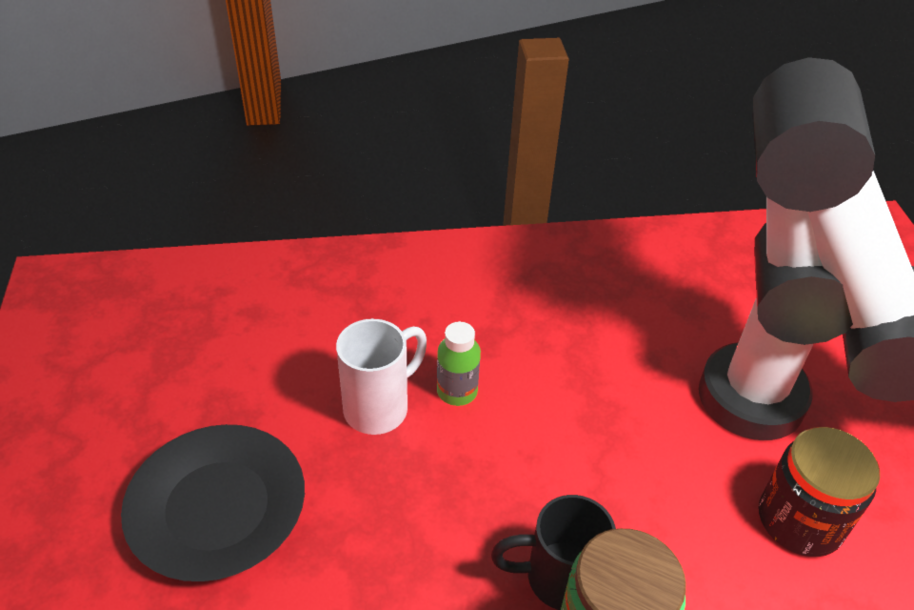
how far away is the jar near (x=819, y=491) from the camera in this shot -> 75.8 centimetres
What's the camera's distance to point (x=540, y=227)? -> 114.5 centimetres
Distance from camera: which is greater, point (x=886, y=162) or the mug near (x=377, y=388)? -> point (x=886, y=162)
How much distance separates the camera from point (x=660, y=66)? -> 319.4 centimetres
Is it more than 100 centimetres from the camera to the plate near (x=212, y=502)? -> no
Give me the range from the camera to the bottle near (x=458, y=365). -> 89.0 centimetres
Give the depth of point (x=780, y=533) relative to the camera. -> 81.8 centimetres
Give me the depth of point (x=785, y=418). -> 89.4 centimetres
